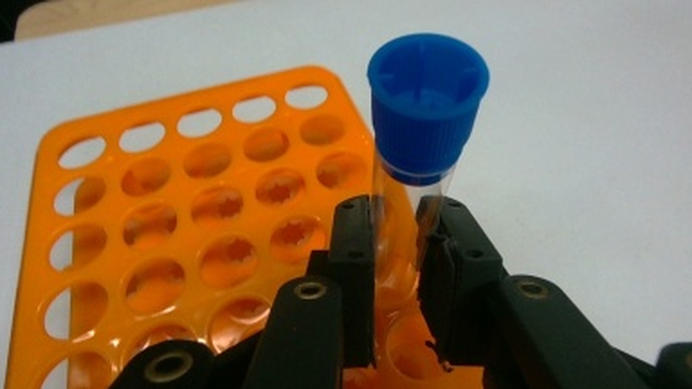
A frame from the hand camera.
Is the orange rack at column 186, row 217 closer to the camera or farther from it than the blue cap at column 426, row 116?
Answer: Farther.
To reach the blue cap at column 426, row 116, does the orange rack at column 186, row 217 need to go left or right, judging by the image?
Answer: Right.
Compared with the orange rack at column 186, row 217, is the blue cap at column 426, row 116 down or up in the picture?
Answer: Up.
